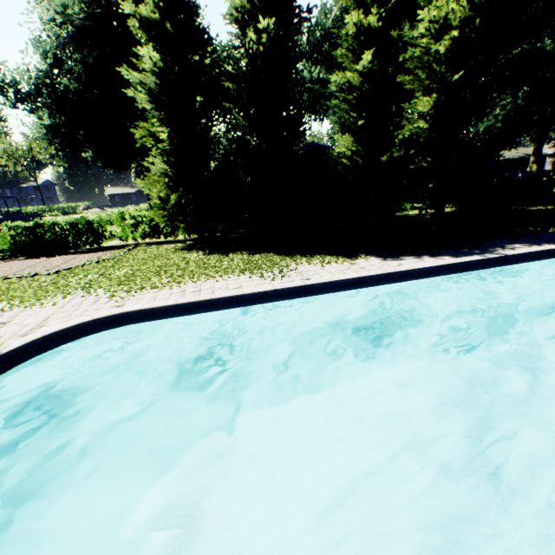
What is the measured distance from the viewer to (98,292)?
822 cm

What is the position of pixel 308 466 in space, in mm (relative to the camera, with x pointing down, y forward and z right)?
(3749, 5516, 612)

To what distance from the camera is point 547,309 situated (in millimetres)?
9734

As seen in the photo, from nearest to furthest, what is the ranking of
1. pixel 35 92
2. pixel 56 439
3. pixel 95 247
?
pixel 56 439 < pixel 95 247 < pixel 35 92

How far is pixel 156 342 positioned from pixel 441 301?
8487 mm

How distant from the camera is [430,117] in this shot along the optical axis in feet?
47.1

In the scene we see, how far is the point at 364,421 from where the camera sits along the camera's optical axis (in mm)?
6320

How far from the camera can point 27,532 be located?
198 inches

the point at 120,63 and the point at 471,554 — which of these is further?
the point at 120,63

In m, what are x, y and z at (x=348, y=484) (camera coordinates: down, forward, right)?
(3.80, 5.10, 1.30)

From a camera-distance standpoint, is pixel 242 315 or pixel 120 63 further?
pixel 120 63

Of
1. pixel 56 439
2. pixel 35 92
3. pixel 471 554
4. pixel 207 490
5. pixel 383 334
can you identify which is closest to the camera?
pixel 471 554

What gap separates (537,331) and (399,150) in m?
12.4

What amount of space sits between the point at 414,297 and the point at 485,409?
3285mm

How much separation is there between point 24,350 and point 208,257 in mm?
6781

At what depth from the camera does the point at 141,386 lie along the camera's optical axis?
7305 mm

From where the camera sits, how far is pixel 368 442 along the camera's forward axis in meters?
5.82

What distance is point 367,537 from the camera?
432 centimetres

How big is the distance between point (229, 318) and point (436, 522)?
5549mm

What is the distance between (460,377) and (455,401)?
0.94 metres

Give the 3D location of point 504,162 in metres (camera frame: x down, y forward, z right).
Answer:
(-22.10, 53.38, 43.62)

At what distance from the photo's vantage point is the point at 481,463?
5.14 meters

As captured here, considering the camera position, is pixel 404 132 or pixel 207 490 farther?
pixel 404 132
